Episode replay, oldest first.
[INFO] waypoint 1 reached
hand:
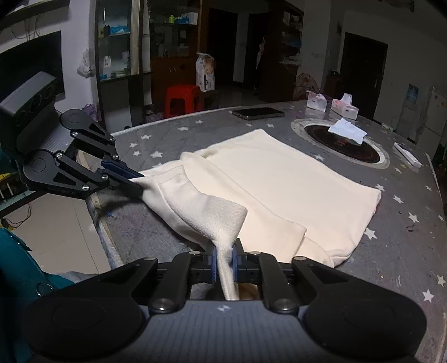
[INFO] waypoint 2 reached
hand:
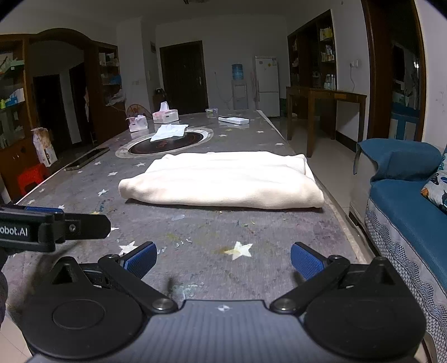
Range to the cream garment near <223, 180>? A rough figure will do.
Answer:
0.3 metres.
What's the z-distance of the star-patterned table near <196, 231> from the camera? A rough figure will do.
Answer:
0.2 metres.
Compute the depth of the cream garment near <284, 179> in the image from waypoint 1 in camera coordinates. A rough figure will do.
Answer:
0.3 metres.
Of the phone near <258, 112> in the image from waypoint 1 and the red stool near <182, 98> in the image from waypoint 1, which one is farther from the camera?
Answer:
The red stool.
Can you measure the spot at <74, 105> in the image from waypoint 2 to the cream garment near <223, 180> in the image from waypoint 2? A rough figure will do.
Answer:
5.3 metres.
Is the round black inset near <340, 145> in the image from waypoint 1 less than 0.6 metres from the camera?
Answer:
Yes.
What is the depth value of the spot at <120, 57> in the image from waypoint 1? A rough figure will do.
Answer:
1.3 metres.
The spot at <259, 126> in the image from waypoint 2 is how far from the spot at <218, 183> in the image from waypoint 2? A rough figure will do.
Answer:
0.5 metres.
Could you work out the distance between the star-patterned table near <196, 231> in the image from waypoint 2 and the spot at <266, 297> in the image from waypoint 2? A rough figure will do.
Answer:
0.1 metres.
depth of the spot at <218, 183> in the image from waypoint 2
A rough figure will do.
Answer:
0.3 metres.
